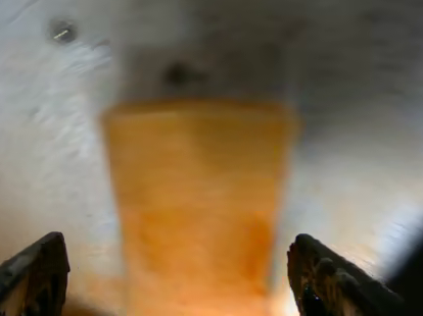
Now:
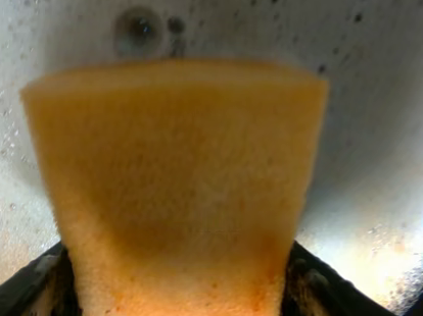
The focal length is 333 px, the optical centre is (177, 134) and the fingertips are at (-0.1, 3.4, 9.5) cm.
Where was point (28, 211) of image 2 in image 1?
[90, 198]
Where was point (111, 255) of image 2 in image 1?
[150, 230]
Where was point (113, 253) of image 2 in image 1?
[151, 229]
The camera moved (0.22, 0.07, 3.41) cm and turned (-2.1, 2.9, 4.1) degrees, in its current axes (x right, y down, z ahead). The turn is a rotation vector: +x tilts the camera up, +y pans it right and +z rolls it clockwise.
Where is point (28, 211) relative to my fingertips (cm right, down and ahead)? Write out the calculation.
In image 1: (90, 198)
Lens distortion: small
Corrected for the turn = (90, 198) rotated by (2.1, -2.9, -4.1) degrees = (77, 193)
Shift in x = 77 - 28 = 49 px
Pixels from centre = 77 - 177 = -100 px
Depth = (focal length · move right - pixels from centre · move ahead) / shift = (333 · 0.22 - (-100) · 3.41) / 49 = (73.26 - (-341)) / 49 = 414.26 / 49 = 8.5 cm
Right of the camera = (x - centre x) · depth / focal length = (28 - 177) · 8.5 / 333 = -3.8 cm
Down from the camera = (y - centre y) · depth / focal length = (211 - 134) · 8.5 / 333 = 2.0 cm
From the fingertips = (right, down, depth) - fingertips = (-3.8, 2.0, 8.5) - (-0.1, 3.4, 9.5) = (-3.7, -1.4, -1.0) cm
If I closed now, would that point be between the fingertips? maybe
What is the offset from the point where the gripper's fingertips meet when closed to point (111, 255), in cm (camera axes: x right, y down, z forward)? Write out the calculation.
In image 1: (150, 230)
Lens distortion: small
Corrected for the turn = (150, 230) rotated by (2.1, -2.9, -4.1) degrees = (140, 220)
Shift in y = 220 - 255 = -35 px
Pixels from centre = 220 - 134 = 86 px
Depth = (focal length · move down - pixels from centre · move ahead) / shift = (333 · 0.07 - 86 · 3.41) / (-35) = (23.31 - 293.26) / (-35) = -269.95 / (-35) = 7.7 cm
Right of the camera = (x - centre x) · depth / focal length = (111 - 177) · 7.7 / 333 = -1.5 cm
Down from the camera = (y - centre y) · depth / focal length = (255 - 134) · 7.7 / 333 = 2.8 cm
From the fingertips = (right, down, depth) - fingertips = (-1.5, 2.8, 7.7) - (-0.1, 3.4, 9.5) = (-1.4, -0.6, -1.8) cm
If I closed now, would that point be between the fingertips? maybe
